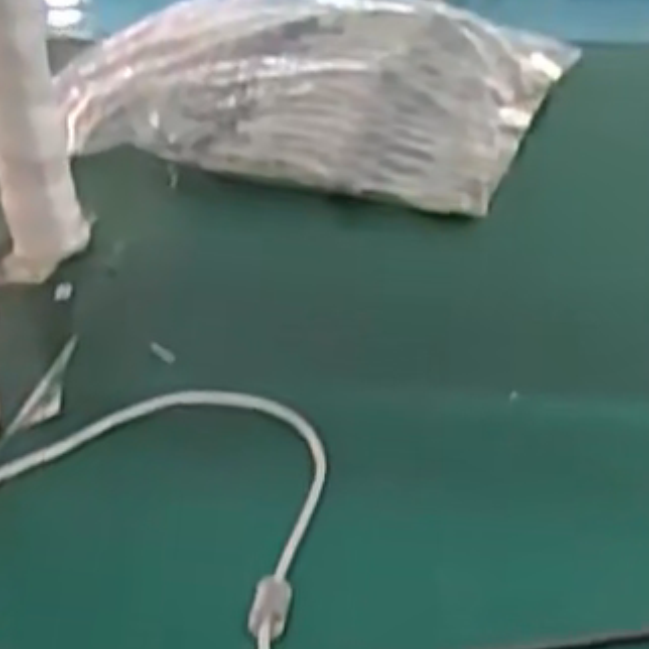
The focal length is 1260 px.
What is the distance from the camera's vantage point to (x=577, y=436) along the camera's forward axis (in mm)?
688

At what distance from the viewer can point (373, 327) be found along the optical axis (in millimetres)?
768

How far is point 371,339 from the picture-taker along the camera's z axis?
0.756 m

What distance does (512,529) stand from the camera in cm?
66.7

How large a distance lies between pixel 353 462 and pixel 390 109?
378mm

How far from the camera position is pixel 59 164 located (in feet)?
2.843

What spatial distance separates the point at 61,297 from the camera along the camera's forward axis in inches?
33.28

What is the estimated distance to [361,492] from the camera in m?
0.656

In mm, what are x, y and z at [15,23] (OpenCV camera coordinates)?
(-196, -191, 809)

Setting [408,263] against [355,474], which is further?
[408,263]

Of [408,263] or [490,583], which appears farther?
[408,263]

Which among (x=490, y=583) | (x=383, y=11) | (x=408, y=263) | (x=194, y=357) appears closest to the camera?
(x=490, y=583)

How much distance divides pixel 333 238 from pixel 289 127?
10.7 cm

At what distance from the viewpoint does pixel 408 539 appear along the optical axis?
65.4cm

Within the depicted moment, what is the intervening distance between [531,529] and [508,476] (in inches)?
1.20

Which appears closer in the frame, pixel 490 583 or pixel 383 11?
pixel 490 583

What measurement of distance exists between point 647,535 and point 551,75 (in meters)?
0.507

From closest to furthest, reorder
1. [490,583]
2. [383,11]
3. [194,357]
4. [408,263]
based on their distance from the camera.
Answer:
[490,583], [194,357], [408,263], [383,11]

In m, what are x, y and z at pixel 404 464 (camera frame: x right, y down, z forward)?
(0.043, 0.075, 0.671)

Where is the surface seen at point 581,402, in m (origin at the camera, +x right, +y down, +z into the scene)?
(0.145, 0.044, 0.700)

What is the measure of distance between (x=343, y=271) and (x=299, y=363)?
0.118 m

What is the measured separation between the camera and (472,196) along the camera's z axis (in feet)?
2.901

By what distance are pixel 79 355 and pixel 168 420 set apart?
3.90 inches
